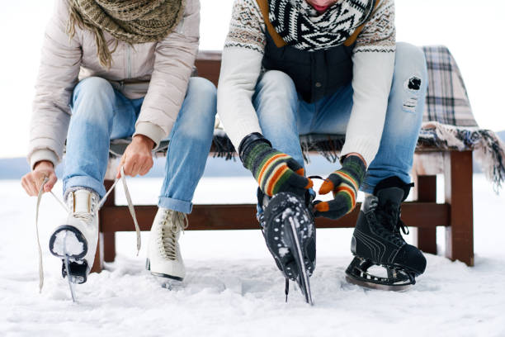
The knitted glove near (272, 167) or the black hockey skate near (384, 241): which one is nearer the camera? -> knitted glove
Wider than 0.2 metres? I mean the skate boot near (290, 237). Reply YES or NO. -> NO.
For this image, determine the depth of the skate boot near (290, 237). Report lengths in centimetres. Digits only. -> 130.5
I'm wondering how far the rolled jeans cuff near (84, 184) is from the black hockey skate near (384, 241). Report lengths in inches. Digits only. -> 30.9
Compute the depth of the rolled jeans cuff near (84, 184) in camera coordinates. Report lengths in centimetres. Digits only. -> 147.9
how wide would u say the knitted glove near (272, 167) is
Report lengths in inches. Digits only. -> 3.6
